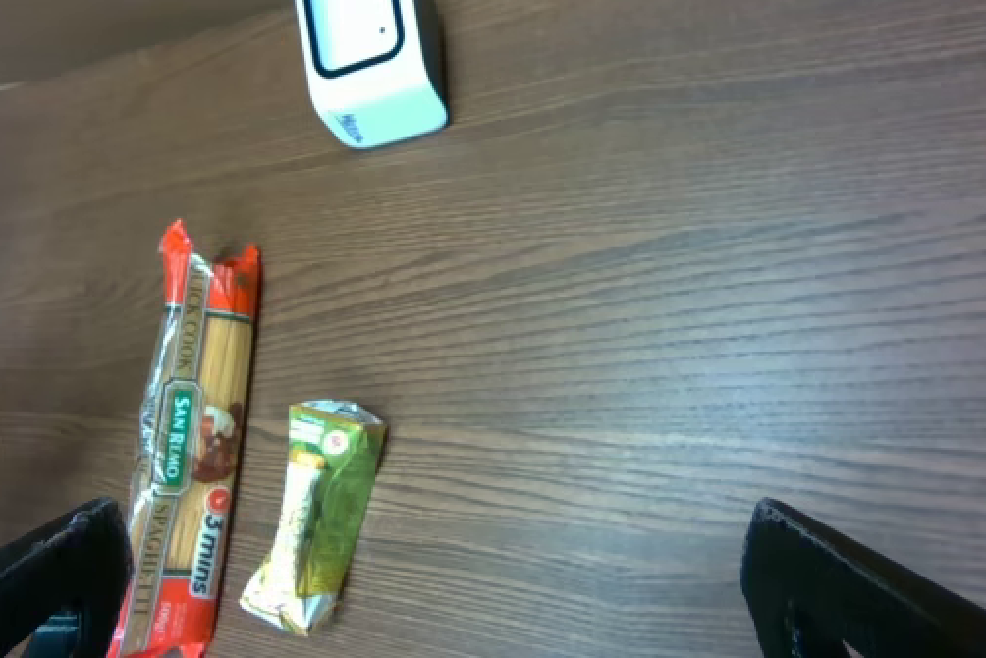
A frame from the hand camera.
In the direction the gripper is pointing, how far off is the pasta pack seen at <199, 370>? 31.9 centimetres.
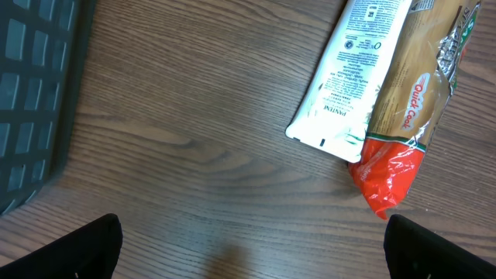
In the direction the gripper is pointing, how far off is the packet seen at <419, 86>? 13.7 centimetres.
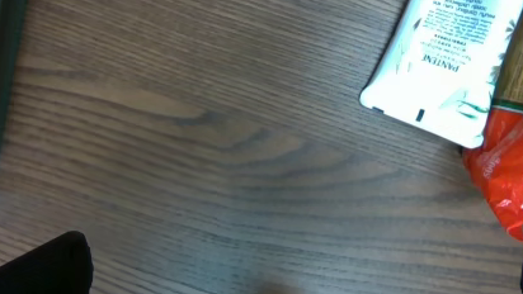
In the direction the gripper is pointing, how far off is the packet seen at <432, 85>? 15.4 centimetres.
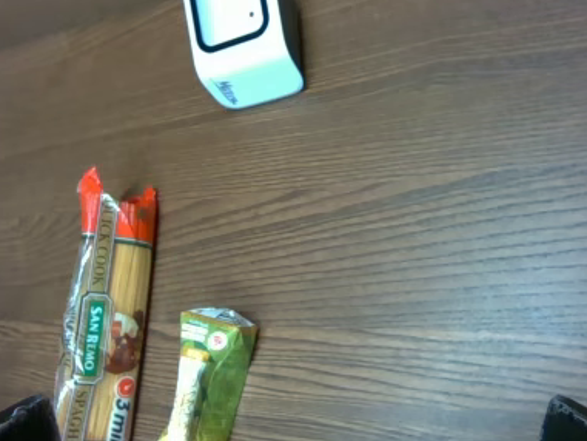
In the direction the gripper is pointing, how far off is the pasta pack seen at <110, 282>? 32.2 centimetres.
